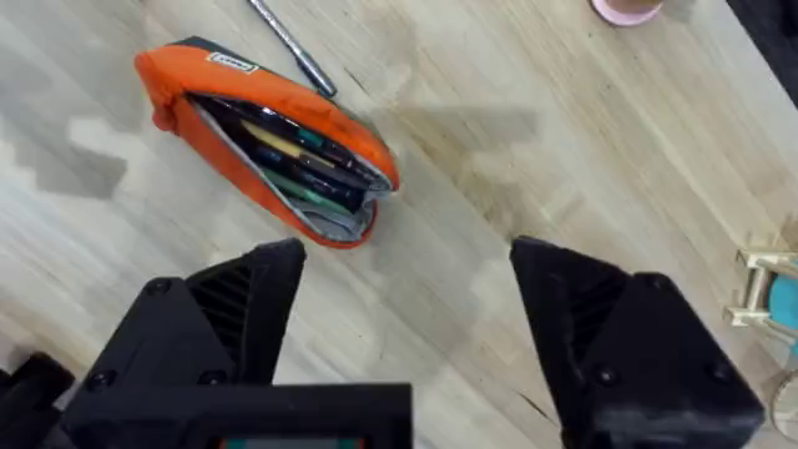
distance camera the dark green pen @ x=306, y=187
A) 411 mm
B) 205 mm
A
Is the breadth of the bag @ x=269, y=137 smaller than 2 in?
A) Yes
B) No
B
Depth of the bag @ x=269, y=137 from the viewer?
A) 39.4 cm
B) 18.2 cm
A
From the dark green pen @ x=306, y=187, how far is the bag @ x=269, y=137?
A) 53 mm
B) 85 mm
A
